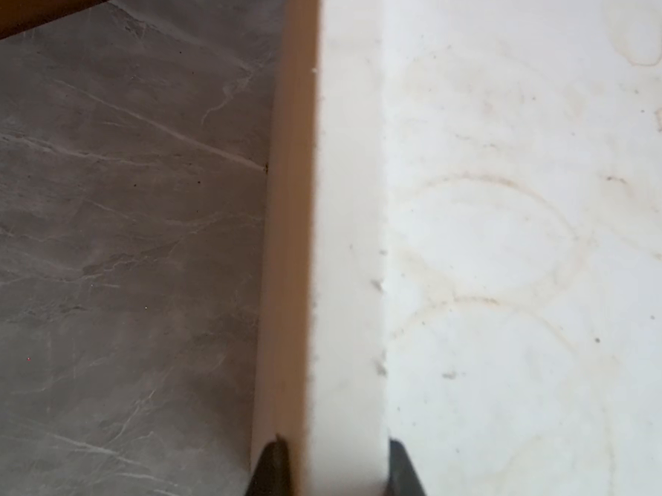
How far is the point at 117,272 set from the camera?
0.350 meters

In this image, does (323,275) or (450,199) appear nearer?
(323,275)

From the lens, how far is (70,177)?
0.355 metres

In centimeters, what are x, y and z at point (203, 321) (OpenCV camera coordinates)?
(-8.7, 4.5, 35.4)

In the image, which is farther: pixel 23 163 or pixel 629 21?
pixel 23 163

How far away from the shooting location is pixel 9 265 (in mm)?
341

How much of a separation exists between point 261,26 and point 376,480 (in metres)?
0.378

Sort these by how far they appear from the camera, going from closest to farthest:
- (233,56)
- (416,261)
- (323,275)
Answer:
(323,275), (416,261), (233,56)

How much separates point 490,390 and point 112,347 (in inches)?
11.44

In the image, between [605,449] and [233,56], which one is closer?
[605,449]

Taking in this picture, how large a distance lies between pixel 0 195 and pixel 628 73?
0.377m

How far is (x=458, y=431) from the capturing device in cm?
11.5

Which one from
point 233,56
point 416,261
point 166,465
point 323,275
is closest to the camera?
point 323,275

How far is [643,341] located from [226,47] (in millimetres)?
352

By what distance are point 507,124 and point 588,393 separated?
65 millimetres

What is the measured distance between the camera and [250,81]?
0.386m

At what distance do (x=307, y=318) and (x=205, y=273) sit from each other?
11.38 inches

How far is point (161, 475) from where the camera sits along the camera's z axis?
0.337 meters

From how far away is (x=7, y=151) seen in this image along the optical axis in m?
0.351

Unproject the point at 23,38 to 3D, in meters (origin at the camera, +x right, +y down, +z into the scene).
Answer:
(-0.230, -0.148, 0.365)

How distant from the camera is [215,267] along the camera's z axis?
360 mm

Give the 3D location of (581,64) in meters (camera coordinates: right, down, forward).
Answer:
(0.072, -0.050, 0.136)

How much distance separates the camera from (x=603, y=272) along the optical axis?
12.7 cm
